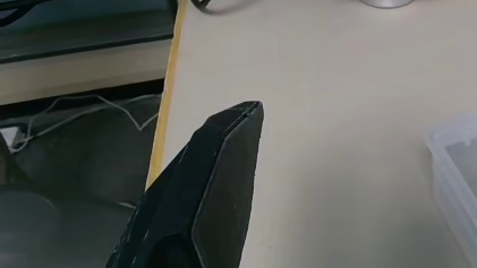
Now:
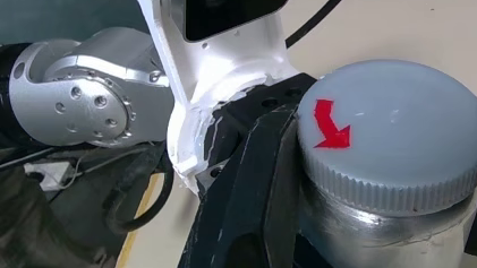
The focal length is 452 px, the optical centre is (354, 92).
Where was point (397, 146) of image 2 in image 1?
out of view
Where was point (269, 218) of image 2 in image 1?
on the gripper
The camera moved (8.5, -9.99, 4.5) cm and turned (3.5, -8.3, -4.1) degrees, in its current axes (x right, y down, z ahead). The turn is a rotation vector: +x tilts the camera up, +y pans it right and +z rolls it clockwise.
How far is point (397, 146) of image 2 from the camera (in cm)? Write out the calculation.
In image 1: out of view, so can't triangulate
Depth by eye: about 11.0 cm
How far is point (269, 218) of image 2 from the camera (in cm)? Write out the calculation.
In image 1: it moves with the camera, so can't triangulate
Depth by eye: about 8.7 cm
